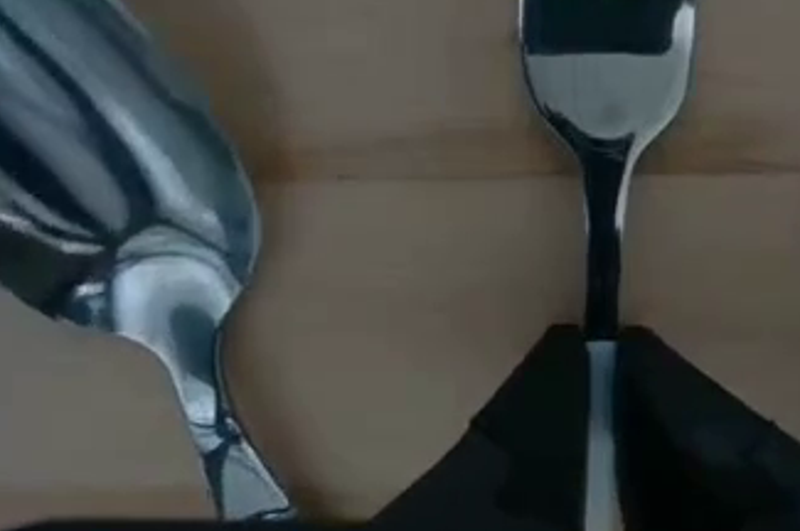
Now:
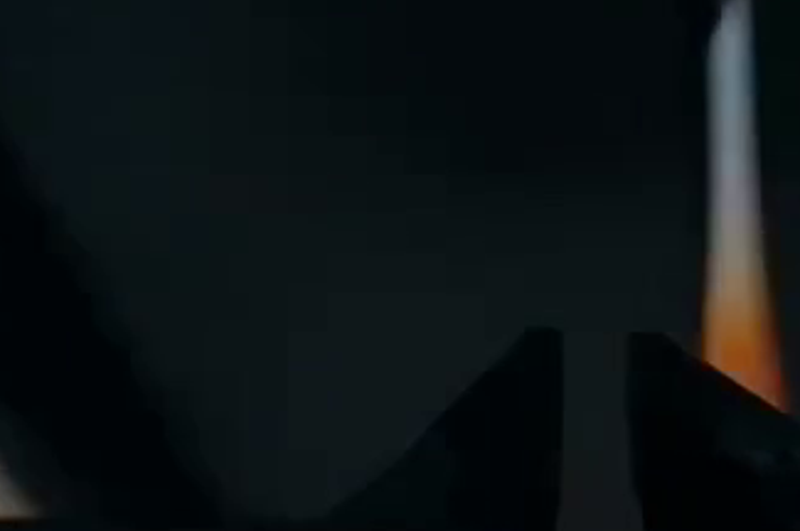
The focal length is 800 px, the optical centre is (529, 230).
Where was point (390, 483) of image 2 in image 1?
on the gripper
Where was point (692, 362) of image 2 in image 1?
on the gripper
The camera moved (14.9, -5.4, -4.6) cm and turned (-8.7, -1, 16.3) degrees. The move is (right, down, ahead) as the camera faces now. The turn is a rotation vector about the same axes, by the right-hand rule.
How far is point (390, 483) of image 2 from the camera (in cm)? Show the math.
Match in image 1: it moves with the camera, so can't triangulate
Estimated depth ≈ 6.4 cm
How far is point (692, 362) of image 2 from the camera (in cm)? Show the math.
Match in image 1: it moves with the camera, so can't triangulate
Estimated depth ≈ 9.1 cm
